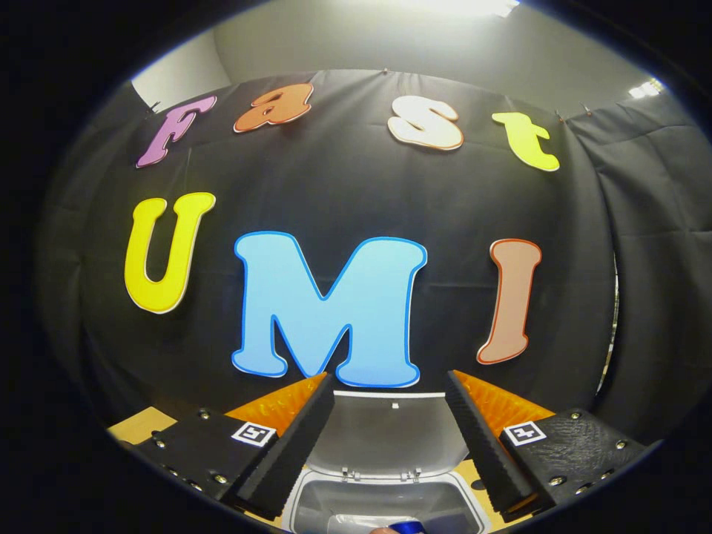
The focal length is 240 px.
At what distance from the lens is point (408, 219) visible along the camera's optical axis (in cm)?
38.9

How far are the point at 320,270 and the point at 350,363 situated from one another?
0.178 meters

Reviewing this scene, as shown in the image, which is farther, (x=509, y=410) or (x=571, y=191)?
(x=571, y=191)

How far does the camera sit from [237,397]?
35.9 cm

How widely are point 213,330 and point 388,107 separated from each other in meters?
0.654

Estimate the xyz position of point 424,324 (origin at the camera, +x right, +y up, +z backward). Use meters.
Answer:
(0.112, -0.109, -0.368)

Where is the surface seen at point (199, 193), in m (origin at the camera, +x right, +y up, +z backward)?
(-0.338, 0.175, -0.390)

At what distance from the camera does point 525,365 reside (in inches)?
14.92

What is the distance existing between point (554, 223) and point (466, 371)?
1.408 feet

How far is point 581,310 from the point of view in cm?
35.9

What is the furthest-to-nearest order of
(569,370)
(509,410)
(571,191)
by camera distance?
(571,191), (569,370), (509,410)

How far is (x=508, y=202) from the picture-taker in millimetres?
395

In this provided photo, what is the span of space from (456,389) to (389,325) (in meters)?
0.244

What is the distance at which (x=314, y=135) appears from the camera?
0.417m

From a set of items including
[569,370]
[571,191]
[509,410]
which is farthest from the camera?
[571,191]

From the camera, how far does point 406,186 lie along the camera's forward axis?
399mm

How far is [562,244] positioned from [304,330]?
58.8 cm

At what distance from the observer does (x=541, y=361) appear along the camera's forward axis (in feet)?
1.236

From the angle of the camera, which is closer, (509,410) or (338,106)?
(509,410)

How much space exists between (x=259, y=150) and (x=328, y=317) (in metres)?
0.407

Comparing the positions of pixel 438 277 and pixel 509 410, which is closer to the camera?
pixel 509 410

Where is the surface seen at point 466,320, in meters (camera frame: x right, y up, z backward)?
(0.192, -0.108, -0.371)

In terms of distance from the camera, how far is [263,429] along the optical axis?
0.224 feet
